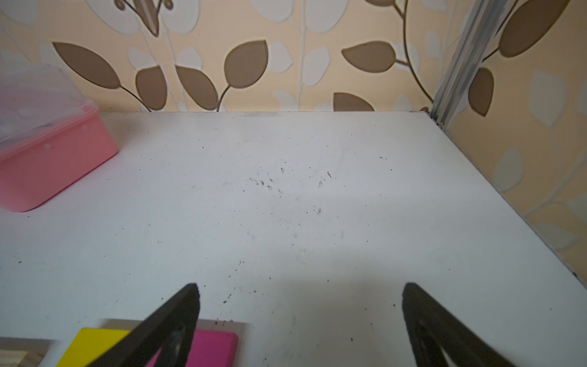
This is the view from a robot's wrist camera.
Lateral offset direction of the yellow block located at (92,345) relative to the TCP: left or right? -> left
Are you pointing at the magenta bar block located at (215,348) closely enough that the miss is under 50 millimetres? (Y/N) -> N.
Suppose you drive the end effector forward by 10 millimetres. Would you still come up short of the yellow block located at (92,345)? (Y/N) -> Y.
Self-check: in my camera frame, up or down to aim at the yellow block located at (92,345)? -> down
